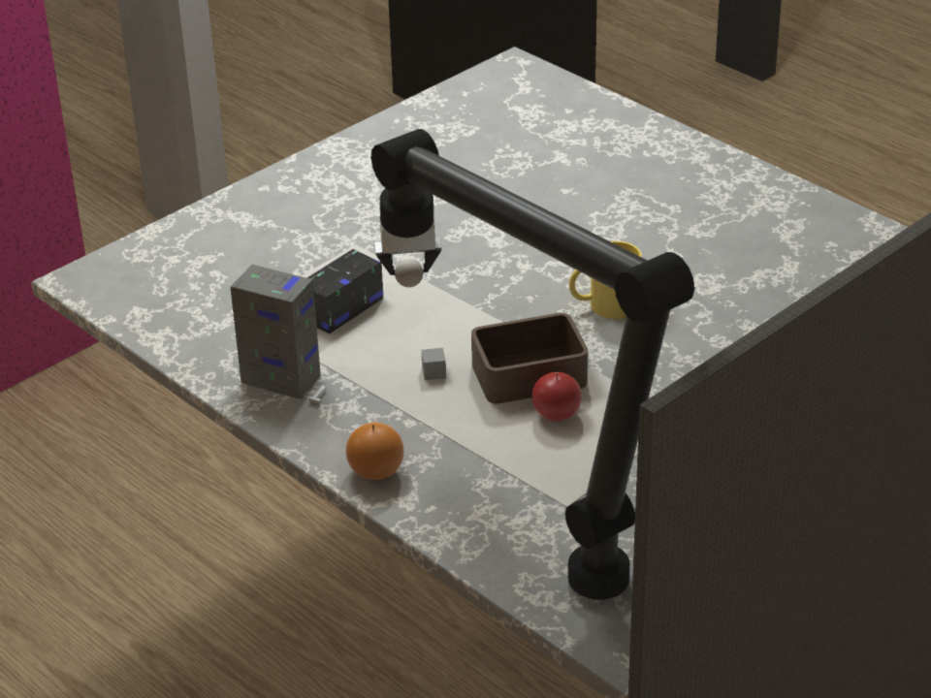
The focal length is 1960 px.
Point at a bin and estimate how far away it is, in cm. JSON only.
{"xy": [527, 355], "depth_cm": 296.5}
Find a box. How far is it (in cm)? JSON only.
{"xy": [275, 331], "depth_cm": 283.8}
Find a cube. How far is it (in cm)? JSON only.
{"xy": [433, 364], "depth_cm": 291.0}
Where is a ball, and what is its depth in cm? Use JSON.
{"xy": [408, 272], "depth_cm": 267.4}
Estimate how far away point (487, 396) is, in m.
2.879
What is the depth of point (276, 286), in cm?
282.4
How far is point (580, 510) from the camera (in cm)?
247.4
